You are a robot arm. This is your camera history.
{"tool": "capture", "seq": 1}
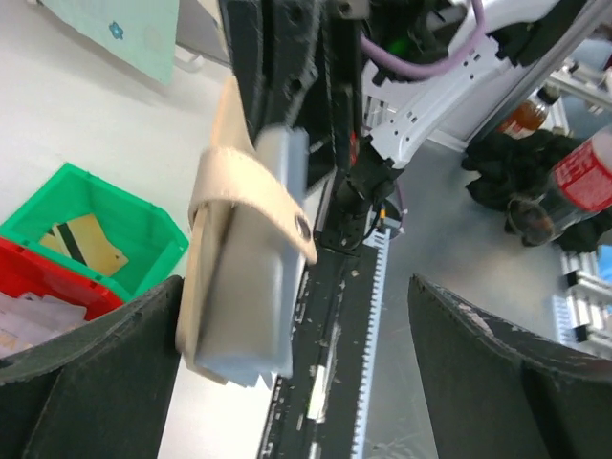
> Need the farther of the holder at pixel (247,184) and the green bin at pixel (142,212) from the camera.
the green bin
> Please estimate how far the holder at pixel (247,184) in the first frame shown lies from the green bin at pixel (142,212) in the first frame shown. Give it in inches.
around 17.4 inches
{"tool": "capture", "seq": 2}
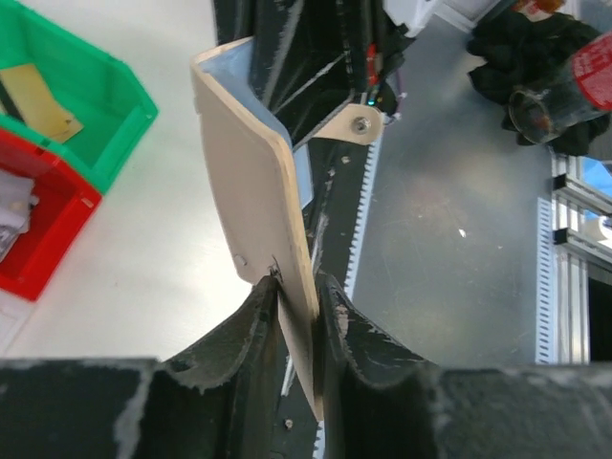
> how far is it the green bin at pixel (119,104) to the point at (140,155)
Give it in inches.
around 2.3 inches
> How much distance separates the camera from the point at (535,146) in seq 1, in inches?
around 33.4 inches
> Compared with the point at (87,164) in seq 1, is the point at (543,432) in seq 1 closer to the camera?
yes
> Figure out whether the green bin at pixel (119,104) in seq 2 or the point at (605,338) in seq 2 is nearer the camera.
the green bin at pixel (119,104) in seq 2
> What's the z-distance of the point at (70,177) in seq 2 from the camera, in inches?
around 15.0 inches
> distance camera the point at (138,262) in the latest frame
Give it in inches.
around 17.6 inches
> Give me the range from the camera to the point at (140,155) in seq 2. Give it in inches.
around 18.8 inches
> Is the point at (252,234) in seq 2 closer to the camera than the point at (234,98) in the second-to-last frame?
yes
